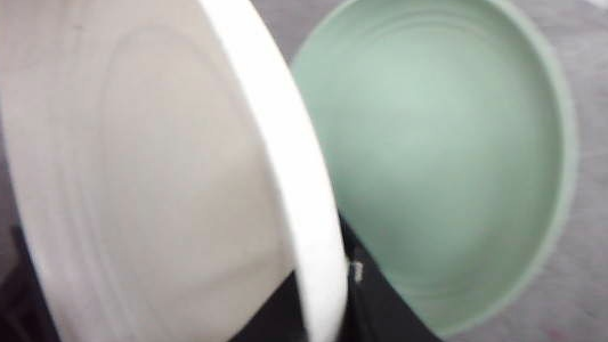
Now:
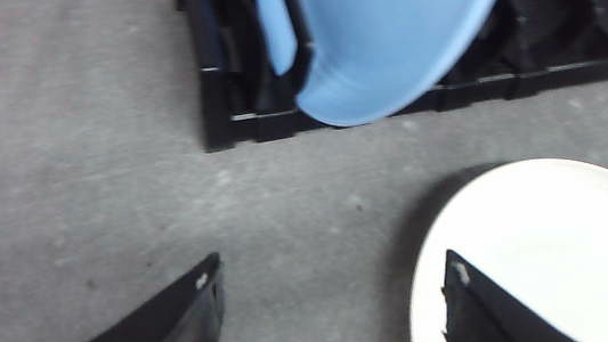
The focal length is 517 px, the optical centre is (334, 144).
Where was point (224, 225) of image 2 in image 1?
out of view
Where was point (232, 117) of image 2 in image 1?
out of view
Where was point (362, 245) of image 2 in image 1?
out of view
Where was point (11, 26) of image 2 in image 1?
out of view
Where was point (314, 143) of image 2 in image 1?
out of view
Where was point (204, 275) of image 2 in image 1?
on the gripper
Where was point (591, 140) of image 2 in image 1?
out of view
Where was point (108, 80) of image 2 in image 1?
out of view
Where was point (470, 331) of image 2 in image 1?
on the gripper
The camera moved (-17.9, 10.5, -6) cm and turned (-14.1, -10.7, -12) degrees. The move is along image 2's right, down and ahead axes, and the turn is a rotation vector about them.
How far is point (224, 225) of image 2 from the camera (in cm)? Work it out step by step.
Same point in image 1: out of view, so can't triangulate
Estimated depth ≈ 28.7 cm
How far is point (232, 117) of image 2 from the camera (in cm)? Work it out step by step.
Same point in image 1: out of view, so can't triangulate
Estimated depth ≈ 29.3 cm
